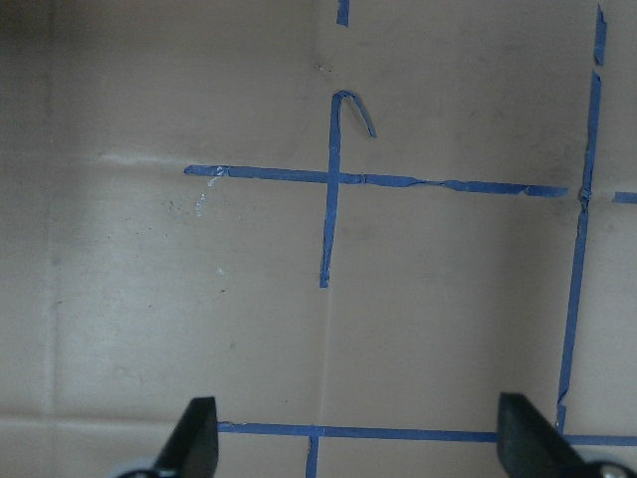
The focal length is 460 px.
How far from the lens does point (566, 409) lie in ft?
1.491

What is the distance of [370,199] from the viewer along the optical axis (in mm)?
427

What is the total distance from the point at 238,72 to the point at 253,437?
34.1 centimetres

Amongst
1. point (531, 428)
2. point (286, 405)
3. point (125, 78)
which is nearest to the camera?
point (531, 428)

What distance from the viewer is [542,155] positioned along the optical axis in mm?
430

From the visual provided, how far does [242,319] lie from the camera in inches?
17.04

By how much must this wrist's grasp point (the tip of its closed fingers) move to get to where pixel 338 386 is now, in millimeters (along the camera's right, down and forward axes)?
(6, 84, 283)

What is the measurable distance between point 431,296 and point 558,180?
6.32 inches

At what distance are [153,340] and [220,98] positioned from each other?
0.756ft

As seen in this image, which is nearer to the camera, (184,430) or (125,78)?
(184,430)

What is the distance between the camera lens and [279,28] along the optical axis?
41.0cm

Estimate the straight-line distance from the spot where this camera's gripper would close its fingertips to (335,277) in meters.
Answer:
0.274

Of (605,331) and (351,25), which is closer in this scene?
(351,25)

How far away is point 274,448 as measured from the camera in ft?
1.463

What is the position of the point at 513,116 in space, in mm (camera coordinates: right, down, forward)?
(177, -113, 425)

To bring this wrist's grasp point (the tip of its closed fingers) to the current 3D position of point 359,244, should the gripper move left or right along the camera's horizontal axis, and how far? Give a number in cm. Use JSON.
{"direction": "right", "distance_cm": 2.5}

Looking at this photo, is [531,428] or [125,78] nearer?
[531,428]

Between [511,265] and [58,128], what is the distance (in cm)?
43.2

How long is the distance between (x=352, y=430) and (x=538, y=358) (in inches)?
7.62

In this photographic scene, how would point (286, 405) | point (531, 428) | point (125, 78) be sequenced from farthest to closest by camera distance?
point (286, 405)
point (125, 78)
point (531, 428)

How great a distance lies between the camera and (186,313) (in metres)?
0.430

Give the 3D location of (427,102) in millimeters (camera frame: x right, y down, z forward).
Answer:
(97, -124, 420)

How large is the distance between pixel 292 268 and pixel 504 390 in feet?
0.783

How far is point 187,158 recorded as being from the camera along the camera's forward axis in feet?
1.370

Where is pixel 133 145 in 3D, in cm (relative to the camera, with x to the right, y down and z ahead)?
(-16.7, -8.3, 41.5)

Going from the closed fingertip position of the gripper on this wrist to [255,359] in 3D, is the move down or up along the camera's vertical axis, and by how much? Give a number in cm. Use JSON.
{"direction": "down", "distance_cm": 5.7}

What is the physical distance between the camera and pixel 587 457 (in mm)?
460
